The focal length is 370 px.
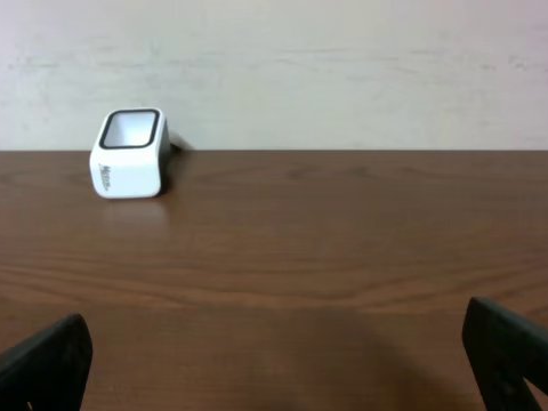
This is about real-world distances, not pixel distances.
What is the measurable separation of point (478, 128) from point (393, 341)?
0.42m

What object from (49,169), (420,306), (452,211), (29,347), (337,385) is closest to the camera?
(29,347)

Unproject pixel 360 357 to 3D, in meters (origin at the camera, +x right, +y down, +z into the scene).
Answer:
(0.064, 0.114, 0.278)

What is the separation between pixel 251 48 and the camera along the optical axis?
0.52 m

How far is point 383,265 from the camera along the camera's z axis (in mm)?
366

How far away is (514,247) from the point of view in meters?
0.39

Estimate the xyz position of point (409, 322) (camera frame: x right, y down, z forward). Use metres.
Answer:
(0.111, 0.096, 0.306)

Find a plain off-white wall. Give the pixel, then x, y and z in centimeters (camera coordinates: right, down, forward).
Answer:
(363,69), at (12.8, -19.4, 52.8)

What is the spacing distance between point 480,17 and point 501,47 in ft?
0.17

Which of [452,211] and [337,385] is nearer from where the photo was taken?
[337,385]

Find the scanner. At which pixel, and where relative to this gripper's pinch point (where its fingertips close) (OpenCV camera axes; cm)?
(129, 154), offset (-17.6, -9.7, 35.6)

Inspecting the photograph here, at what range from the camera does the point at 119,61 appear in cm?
54.2

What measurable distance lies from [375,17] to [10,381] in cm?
54.4

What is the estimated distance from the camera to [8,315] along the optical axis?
0.32 metres

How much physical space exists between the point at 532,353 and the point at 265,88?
1.718ft

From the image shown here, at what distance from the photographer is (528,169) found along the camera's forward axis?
539 mm

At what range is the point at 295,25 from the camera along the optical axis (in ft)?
1.65

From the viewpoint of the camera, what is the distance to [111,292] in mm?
338
